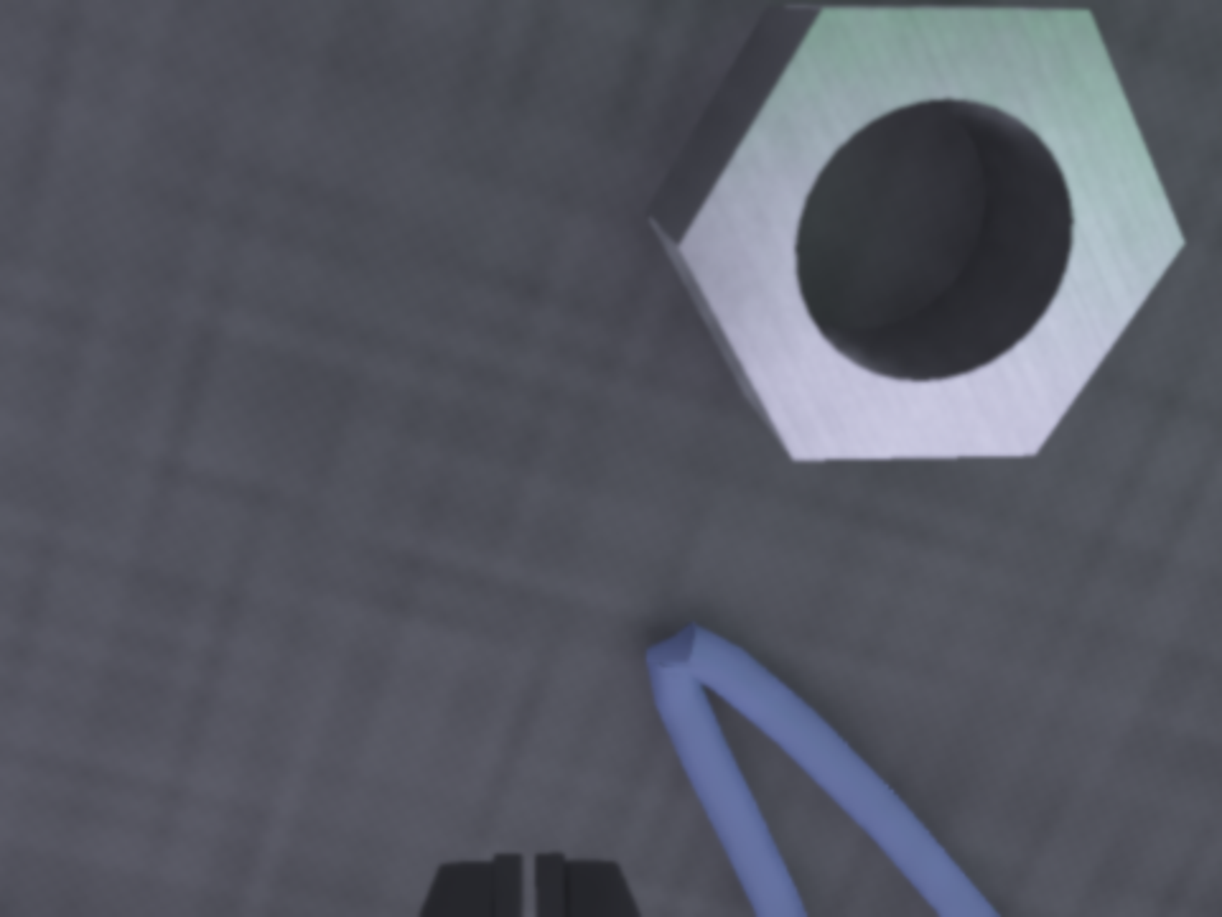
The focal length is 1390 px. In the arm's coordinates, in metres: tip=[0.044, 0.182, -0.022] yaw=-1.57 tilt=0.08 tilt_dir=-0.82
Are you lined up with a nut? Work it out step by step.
Nut: pixel (1019, 276)
Going straight down, the gripper lands at: (505, 673)
Error right in the image: about 0.048 m
Error up in the image: about 0.045 m
Image right, in the arm's axes = (cos(yaw), sin(yaw)) = (cos(-1.57), sin(-1.57)) = (0.001, -1.000)
Image up, in the arm's axes = (-sin(yaw), cos(yaw)) = (1.000, 0.001)
Move = error right * image right + error up * image up = 0.048 * (0.001, -1.000) + 0.045 * (1.000, 0.001) = (0.045, -0.048) m
New position = tip + move = (0.044, 0.182) + (0.045, -0.048) = (0.089, 0.134) m
Distance to move = sqrt(0.045^2 + (-0.048)^2) = 0.066 m
Lined up (within 0.02 m)? 0.066 >= 0.02, so no
